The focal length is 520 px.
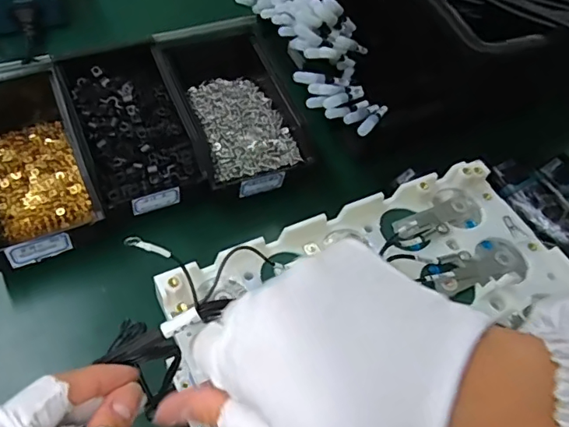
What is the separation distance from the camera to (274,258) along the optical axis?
31.6 centimetres

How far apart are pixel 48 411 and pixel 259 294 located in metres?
0.107

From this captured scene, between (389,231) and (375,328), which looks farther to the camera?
(389,231)

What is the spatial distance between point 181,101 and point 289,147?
11.1cm

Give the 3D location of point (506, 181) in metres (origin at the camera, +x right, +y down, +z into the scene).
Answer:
(0.218, -0.032, 0.544)

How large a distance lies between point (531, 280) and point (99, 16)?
22.60 inches

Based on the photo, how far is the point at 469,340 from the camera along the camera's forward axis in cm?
20.3

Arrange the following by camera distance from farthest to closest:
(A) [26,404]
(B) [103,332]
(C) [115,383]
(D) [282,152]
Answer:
1. (D) [282,152]
2. (B) [103,332]
3. (C) [115,383]
4. (A) [26,404]

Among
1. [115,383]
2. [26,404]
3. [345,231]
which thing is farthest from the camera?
[345,231]

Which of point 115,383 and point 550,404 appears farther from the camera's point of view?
point 115,383

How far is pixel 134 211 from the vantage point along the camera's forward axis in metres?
0.452

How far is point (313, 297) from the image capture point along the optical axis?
0.208 m

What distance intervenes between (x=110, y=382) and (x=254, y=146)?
0.964 feet

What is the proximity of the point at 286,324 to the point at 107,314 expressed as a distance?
0.939ft

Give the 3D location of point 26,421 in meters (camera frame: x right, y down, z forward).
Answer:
(-0.107, 0.086, 0.208)

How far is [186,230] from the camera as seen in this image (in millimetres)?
478

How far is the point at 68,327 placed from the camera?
429 mm

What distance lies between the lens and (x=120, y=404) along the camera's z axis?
24.7 centimetres

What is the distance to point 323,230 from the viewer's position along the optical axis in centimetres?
32.6

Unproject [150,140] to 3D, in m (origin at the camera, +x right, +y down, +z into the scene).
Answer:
(-0.126, -0.068, 0.475)

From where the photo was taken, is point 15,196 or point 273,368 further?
point 15,196

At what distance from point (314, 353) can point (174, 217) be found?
0.976ft

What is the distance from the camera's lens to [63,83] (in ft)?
1.527
